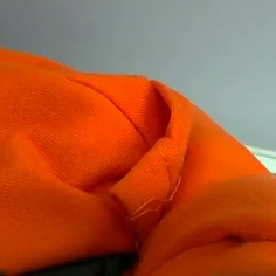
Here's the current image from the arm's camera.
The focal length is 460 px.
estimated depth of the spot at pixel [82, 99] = 0.112 metres
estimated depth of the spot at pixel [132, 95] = 0.118 metres
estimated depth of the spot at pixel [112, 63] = 0.427 metres
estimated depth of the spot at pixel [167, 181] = 0.106 metres
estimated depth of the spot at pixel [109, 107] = 0.114 metres
